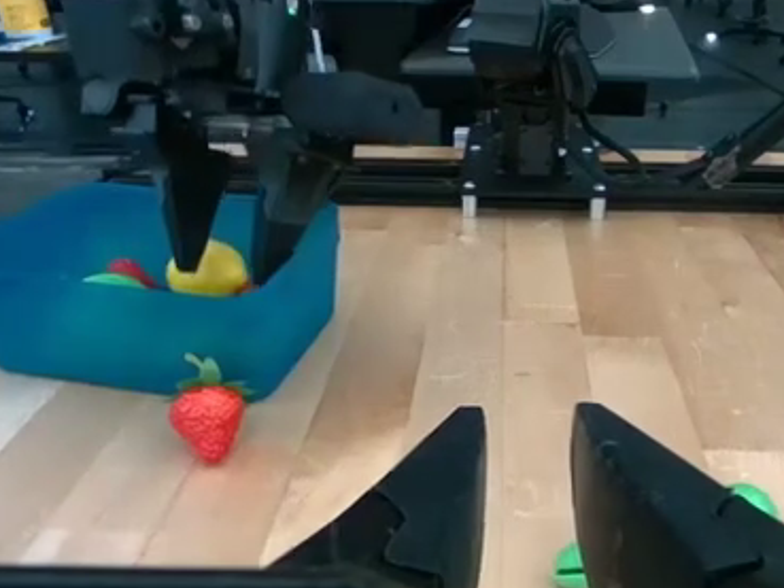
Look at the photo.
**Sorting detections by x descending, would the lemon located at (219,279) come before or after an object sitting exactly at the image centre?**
After

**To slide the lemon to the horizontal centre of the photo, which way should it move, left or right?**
Right

